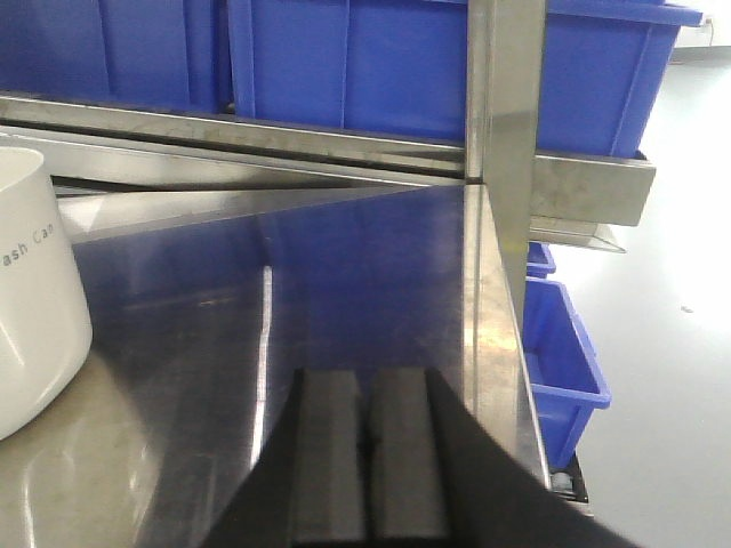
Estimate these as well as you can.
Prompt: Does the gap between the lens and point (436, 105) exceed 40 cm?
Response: yes

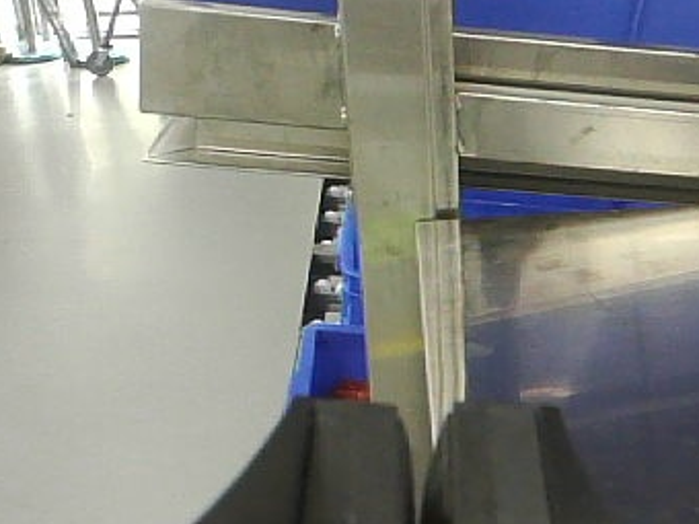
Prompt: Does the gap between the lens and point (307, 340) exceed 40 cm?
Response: yes

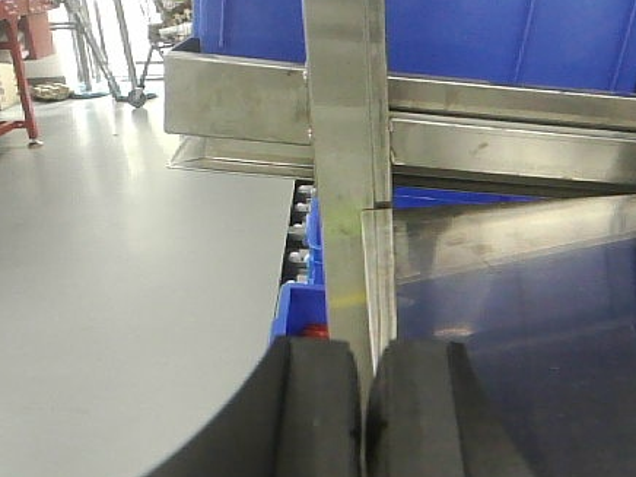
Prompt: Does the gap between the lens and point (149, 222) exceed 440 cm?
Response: no

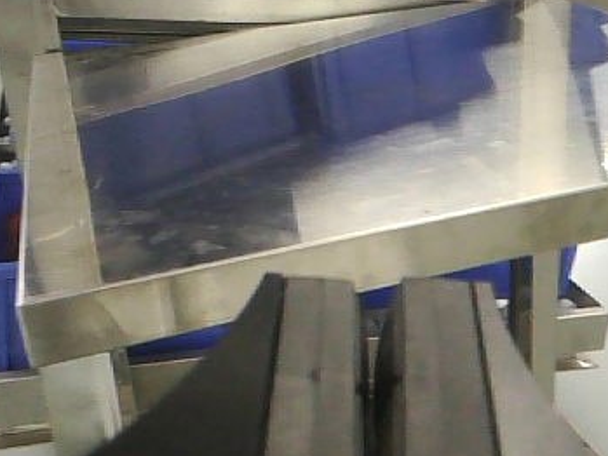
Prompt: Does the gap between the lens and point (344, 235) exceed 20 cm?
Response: yes

